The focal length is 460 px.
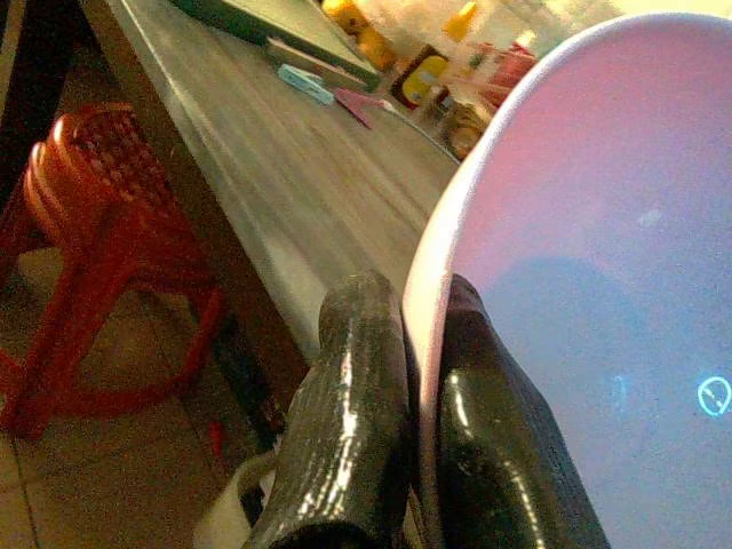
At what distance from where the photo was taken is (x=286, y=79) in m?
0.450

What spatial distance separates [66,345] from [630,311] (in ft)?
2.164

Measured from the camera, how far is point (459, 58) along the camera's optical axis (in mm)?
652

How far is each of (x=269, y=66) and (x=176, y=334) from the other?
720 millimetres

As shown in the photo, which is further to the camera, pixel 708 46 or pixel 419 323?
pixel 708 46

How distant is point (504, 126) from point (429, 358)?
1.54 inches

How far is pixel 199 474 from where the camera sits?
33.92 inches

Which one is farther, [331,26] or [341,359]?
[331,26]

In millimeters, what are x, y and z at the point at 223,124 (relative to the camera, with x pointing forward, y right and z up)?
(304, -93, 94)

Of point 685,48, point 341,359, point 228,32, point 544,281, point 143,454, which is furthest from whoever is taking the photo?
point 143,454

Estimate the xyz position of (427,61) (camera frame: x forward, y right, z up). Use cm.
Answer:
(65.7, 8.8, 29.1)

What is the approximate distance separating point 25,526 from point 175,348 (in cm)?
37.0

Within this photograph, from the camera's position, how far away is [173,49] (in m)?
0.338

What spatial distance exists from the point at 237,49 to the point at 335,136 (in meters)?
0.119

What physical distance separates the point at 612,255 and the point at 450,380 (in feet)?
0.334

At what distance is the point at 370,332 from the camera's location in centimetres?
6.9

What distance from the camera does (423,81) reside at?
676 millimetres

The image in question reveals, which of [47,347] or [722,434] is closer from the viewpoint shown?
[722,434]

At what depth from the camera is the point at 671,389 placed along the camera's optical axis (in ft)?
0.483

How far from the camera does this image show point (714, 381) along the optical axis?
0.471 feet

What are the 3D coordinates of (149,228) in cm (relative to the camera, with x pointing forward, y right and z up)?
(53.8, -25.1, 4.5)

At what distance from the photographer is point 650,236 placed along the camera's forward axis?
0.140m

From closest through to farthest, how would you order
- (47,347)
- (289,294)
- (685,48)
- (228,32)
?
1. (685,48)
2. (289,294)
3. (228,32)
4. (47,347)
